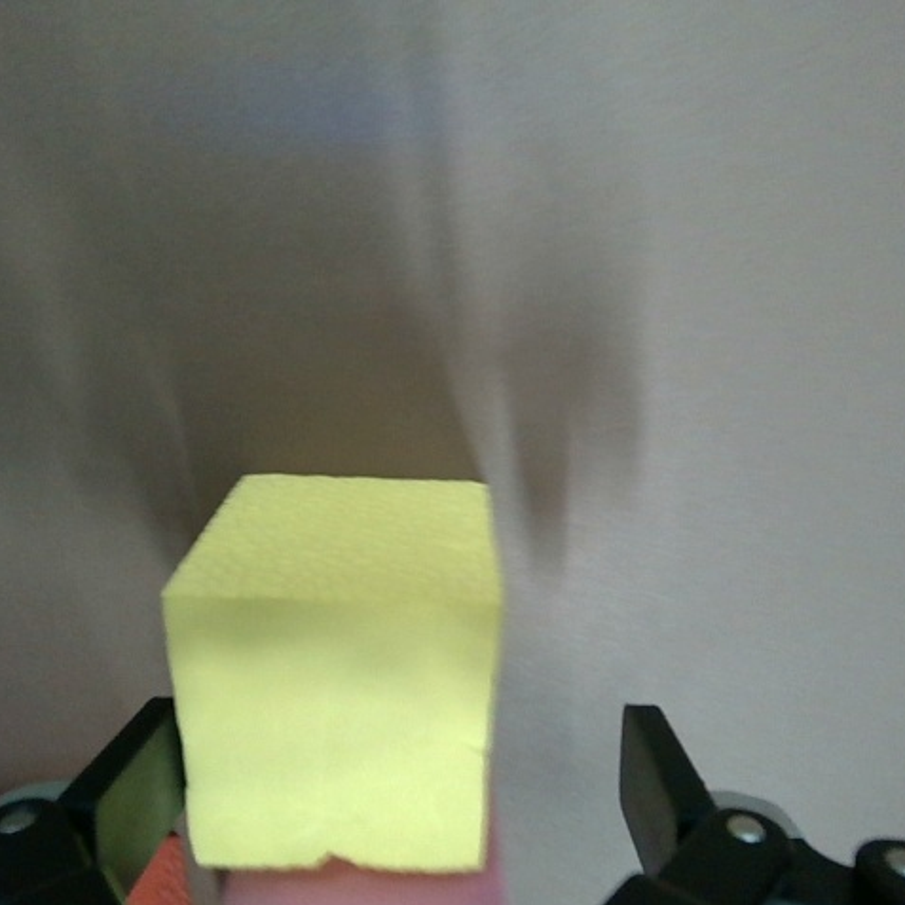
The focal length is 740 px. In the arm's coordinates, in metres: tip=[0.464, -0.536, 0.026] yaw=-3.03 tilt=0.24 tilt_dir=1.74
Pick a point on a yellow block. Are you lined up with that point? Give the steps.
Yellow block: at (336, 602)
Where the gripper would land: (407, 741)
Error right in the picture ≈ -0.008 m
Error up in the picture ≈ 0.050 m
Picture right, in the arm's axes = (cos(yaw), sin(yaw)) = (cos(-3.03), sin(-3.03)) = (-0.994, -0.111)
Picture up, in the arm's axes = (-sin(yaw), cos(yaw)) = (0.111, -0.994)
Move = error right × picture right + error up × picture up = -0.008 × (-0.994, -0.111) + 0.050 × (0.111, -0.994) = (0.014, -0.049) m
Goal = tip + move = (0.464, -0.536) + (0.014, -0.049) = (0.478, -0.585) m
Length of the move = √(0.014² + (-0.049)²) = 0.051 m
Lined up (within 0.02 m)? 0.051 ≥ 0.02, so no
